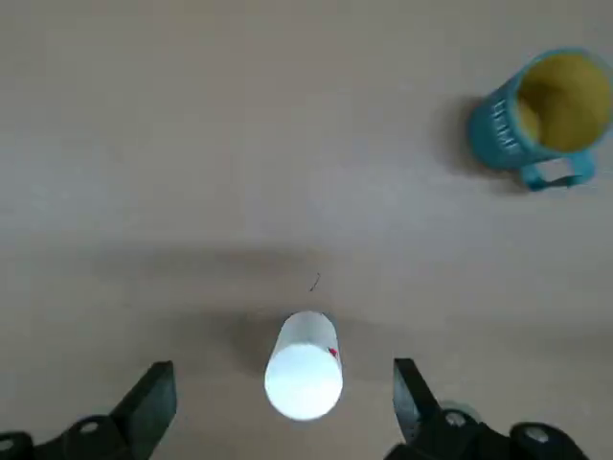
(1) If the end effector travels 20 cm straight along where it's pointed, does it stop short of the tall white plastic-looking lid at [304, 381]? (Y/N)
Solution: N
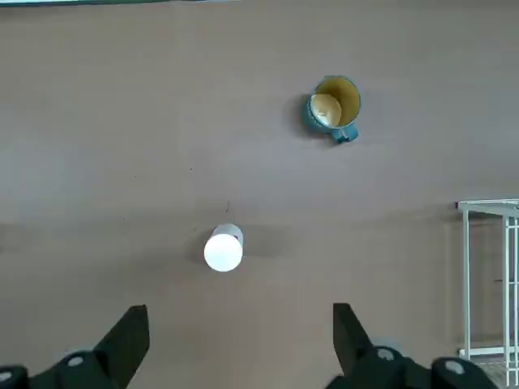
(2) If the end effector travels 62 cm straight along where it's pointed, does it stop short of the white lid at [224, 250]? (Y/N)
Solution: N
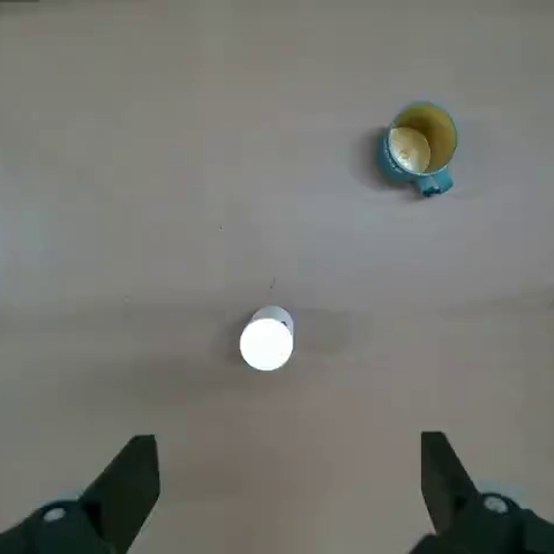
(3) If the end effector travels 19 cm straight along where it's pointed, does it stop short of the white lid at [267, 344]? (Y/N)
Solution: Y
